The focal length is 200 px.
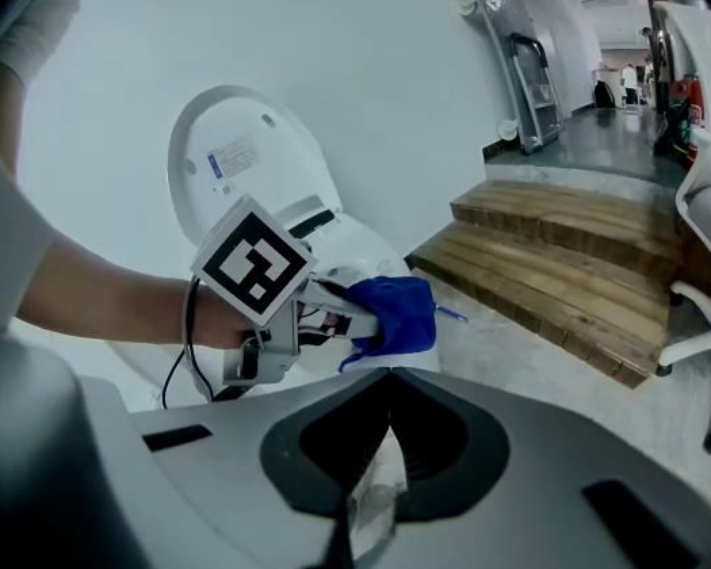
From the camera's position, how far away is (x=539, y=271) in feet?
1.733

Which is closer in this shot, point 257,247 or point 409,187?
point 257,247

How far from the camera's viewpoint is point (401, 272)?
0.327 metres

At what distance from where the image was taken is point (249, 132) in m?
0.495

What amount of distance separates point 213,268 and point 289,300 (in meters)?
0.056

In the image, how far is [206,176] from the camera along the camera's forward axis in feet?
1.622

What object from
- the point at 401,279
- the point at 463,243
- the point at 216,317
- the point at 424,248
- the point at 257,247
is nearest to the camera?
the point at 257,247

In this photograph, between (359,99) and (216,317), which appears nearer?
(216,317)

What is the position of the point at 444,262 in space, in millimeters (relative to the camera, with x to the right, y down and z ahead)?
(381, -94, 813)

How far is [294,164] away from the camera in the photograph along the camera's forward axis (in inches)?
21.88

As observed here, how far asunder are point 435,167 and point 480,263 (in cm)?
52.4

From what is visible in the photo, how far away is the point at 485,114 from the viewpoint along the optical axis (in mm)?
799

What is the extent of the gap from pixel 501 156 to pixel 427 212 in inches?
26.93

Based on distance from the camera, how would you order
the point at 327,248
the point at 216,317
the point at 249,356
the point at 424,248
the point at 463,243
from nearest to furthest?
1. the point at 216,317
2. the point at 249,356
3. the point at 327,248
4. the point at 463,243
5. the point at 424,248

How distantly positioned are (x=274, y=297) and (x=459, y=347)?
2.180 ft

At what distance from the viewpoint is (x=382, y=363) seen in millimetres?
255

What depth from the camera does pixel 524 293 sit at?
516 mm

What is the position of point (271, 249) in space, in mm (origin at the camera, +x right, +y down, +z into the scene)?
(-57, -22, 134)

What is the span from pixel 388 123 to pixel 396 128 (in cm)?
4.1

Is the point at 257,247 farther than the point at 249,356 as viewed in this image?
No

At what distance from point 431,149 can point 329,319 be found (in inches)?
38.62

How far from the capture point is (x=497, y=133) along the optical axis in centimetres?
87.9

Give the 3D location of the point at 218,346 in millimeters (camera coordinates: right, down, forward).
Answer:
(-133, 60, 181)
